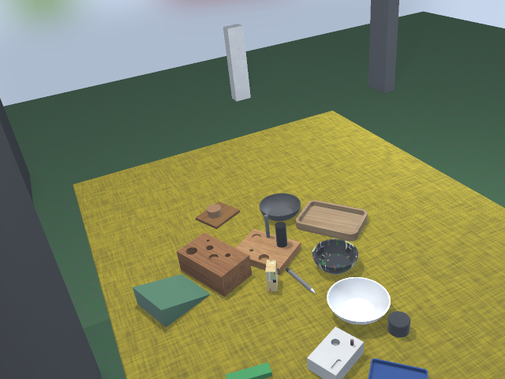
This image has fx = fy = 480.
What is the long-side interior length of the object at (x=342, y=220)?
14.6 cm

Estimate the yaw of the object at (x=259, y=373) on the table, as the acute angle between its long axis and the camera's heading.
79 degrees

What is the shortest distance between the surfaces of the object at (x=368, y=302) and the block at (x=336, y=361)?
2.2 cm

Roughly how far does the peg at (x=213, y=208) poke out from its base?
2.0 cm

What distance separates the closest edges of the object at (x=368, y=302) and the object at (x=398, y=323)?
0.6 cm

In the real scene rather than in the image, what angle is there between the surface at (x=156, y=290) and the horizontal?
22 degrees

